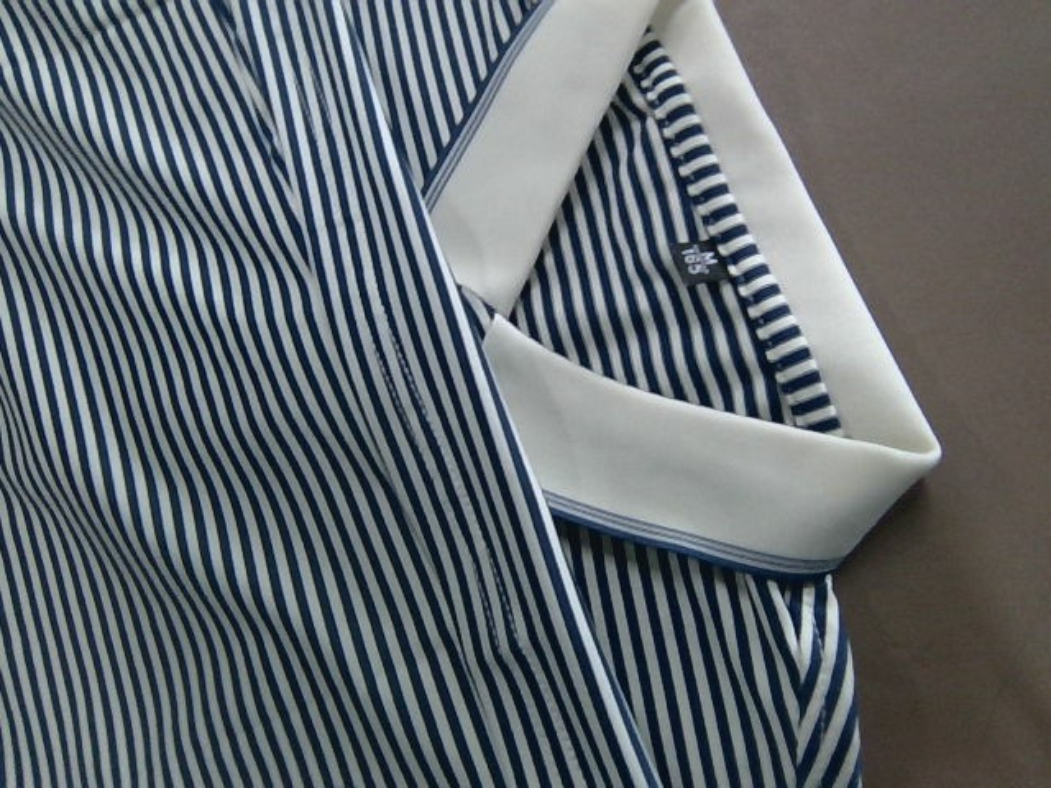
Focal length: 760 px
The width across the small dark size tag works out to 0.5 inches.
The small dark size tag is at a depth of 8.6 inches.
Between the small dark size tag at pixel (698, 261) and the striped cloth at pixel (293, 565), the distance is 6.1 inches.
